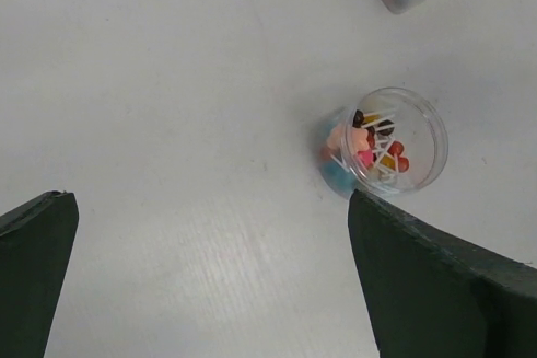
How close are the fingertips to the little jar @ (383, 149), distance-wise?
Estimated at 264 mm.

